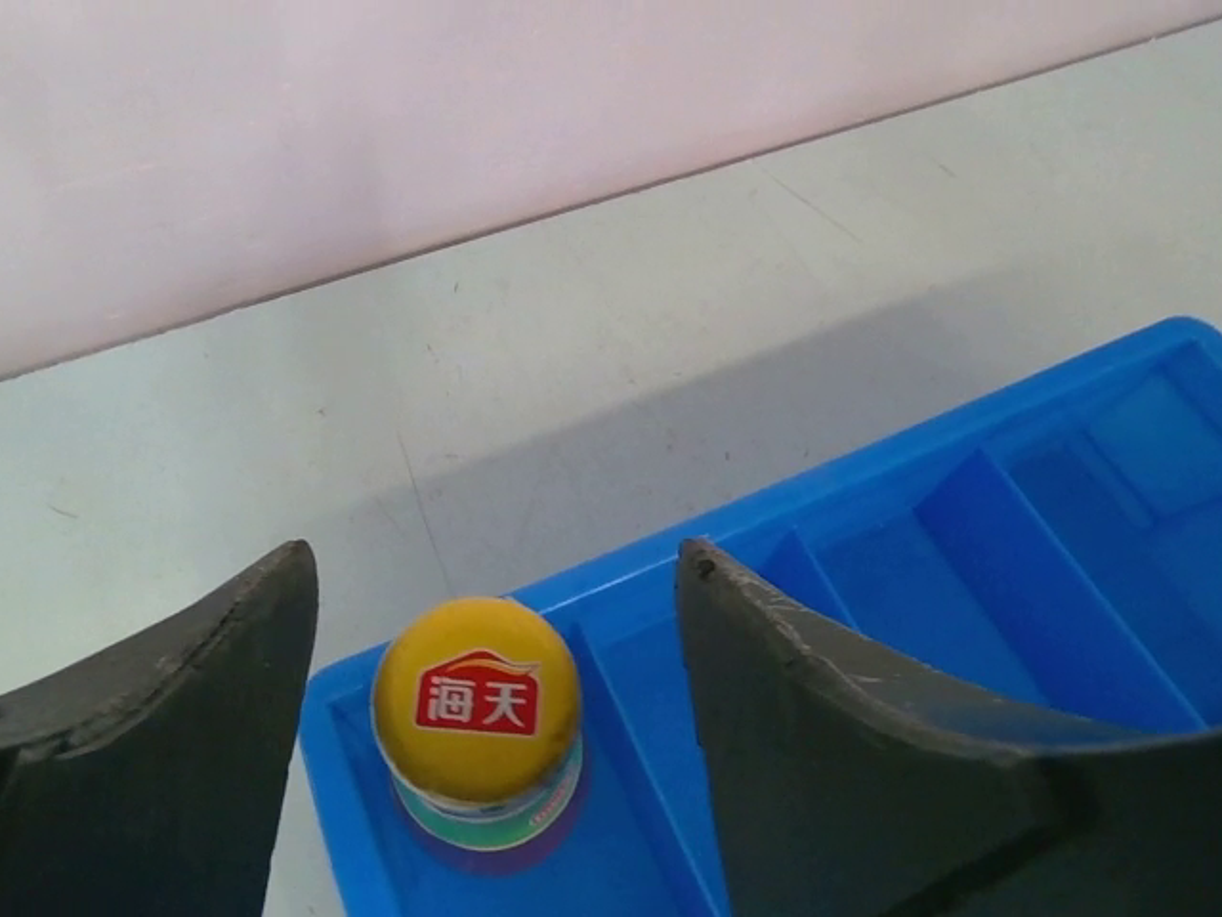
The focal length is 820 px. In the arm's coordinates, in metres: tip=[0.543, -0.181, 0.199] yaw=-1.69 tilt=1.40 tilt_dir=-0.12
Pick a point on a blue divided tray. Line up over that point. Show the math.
Blue divided tray: at (980, 554)
Going straight down, the gripper lands at: (500, 747)
Error right in the image ≈ 0.189 m
Error up in the image ≈ 0.066 m
Image right, in the arm's axes = (cos(yaw), sin(yaw)) = (cos(-1.69), sin(-1.69)) = (-0.119, -0.993)
Image up, in the arm's axes = (-sin(yaw), cos(yaw)) = (0.993, -0.119)
Move = error right × image right + error up × image up = 0.189 × (-0.119, -0.993) + 0.066 × (0.993, -0.119) = (0.043, -0.196) m
Goal = tip + move = (0.543, -0.181) + (0.043, -0.196) = (0.586, -0.377) m
Distance to move = √(0.043² + (-0.196)²) = 0.201 m
Lined up before the move (within 0.02 m)? 0.201 ≥ 0.02, so no
